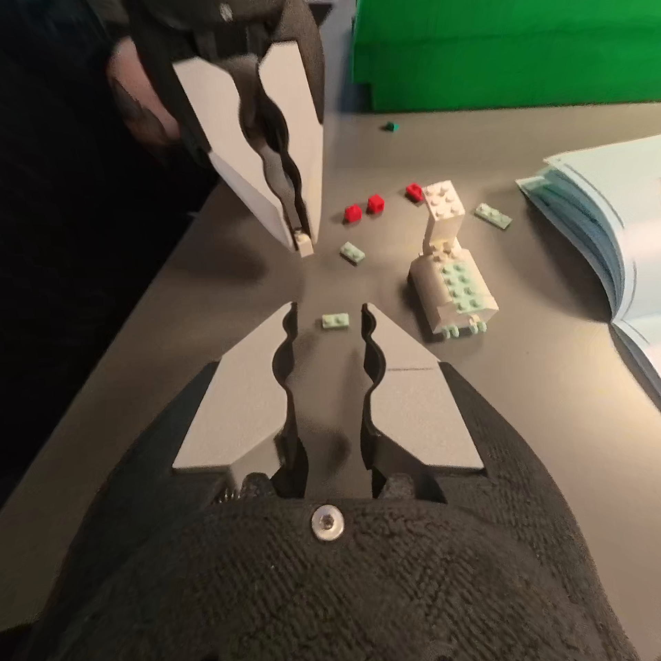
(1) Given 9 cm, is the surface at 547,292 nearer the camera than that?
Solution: no
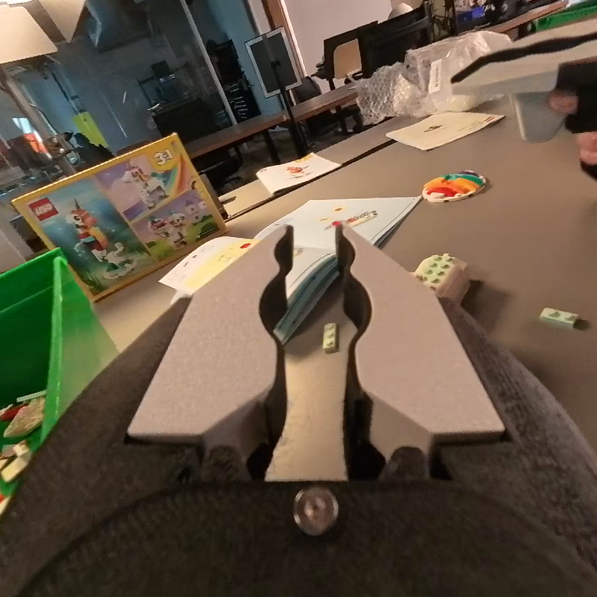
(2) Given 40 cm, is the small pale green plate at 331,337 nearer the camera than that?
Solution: yes
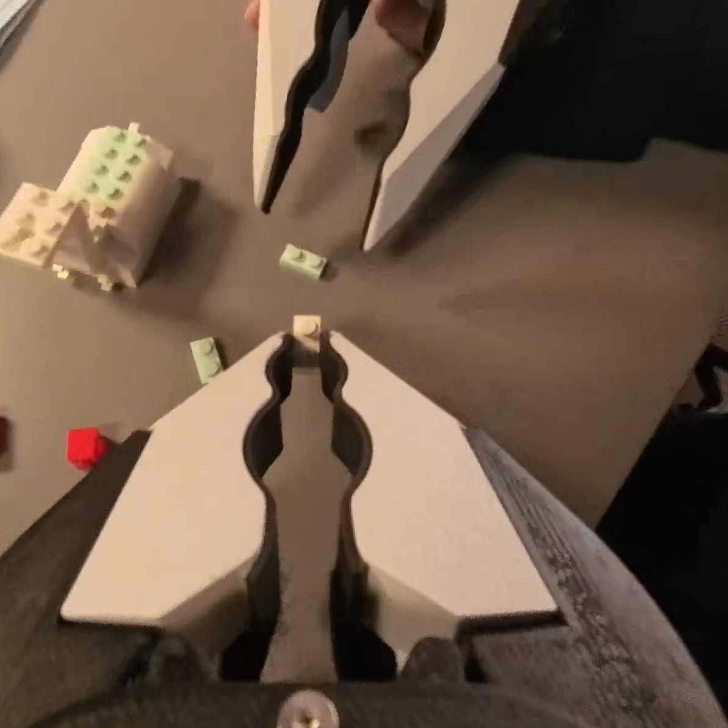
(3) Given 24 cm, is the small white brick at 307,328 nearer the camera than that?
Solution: yes
